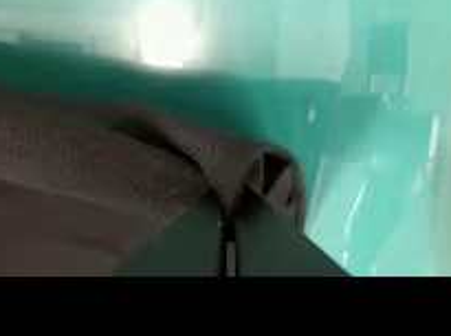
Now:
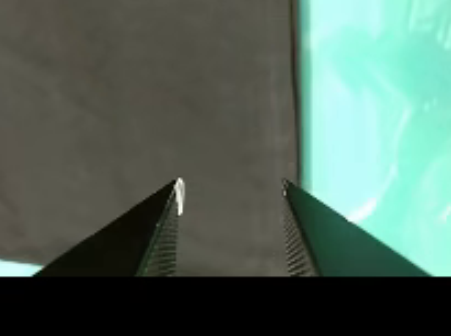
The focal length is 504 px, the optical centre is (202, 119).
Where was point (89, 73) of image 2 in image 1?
out of view
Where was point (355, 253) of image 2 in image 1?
on the gripper
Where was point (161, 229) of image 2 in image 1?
on the gripper
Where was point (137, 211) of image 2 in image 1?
on the gripper
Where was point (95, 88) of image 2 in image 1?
out of view
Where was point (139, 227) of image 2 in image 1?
on the gripper
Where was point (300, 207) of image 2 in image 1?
on the gripper
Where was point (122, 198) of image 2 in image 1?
out of view
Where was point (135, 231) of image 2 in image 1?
on the gripper
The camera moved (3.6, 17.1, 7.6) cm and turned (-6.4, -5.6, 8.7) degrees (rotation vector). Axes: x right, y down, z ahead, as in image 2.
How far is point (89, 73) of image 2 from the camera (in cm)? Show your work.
Same point in image 1: out of view, so can't triangulate
Estimated depth ~ 33.2 cm
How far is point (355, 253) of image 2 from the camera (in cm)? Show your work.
Same point in image 1: it moves with the camera, so can't triangulate
Estimated depth ~ 11.2 cm
